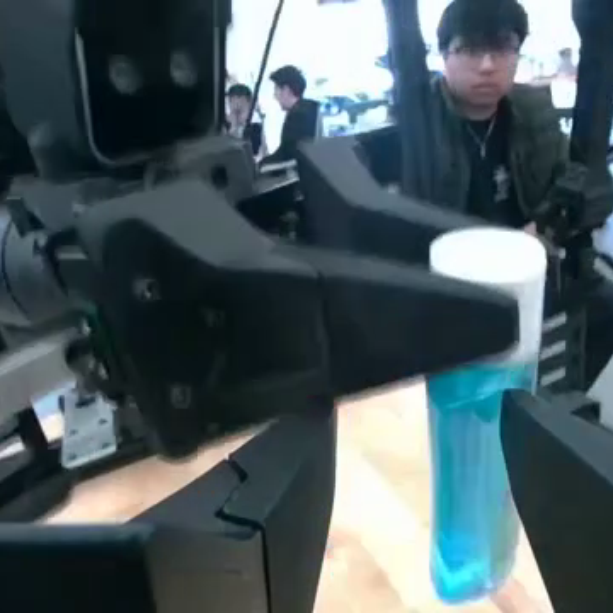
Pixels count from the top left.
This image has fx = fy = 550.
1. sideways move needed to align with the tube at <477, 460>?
1.3 cm right
